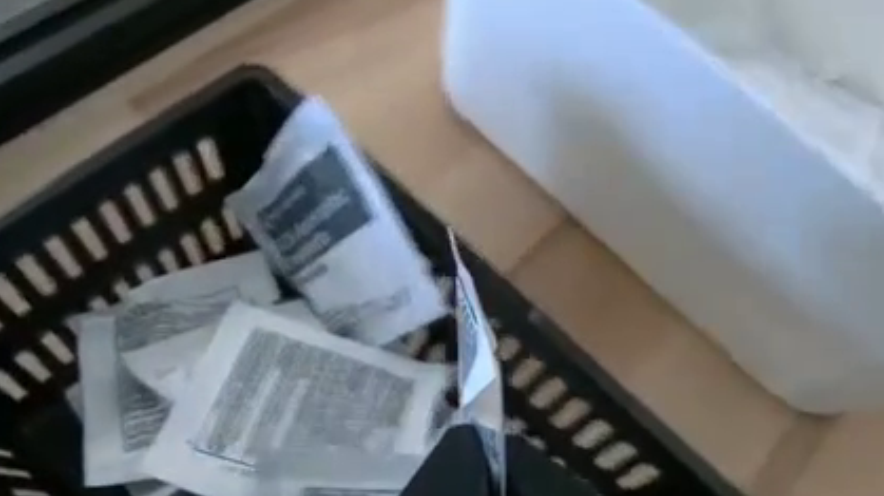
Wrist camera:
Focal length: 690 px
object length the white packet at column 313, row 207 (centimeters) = 5.5
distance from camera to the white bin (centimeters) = 15.2
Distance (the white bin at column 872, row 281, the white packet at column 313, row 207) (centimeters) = 12.9
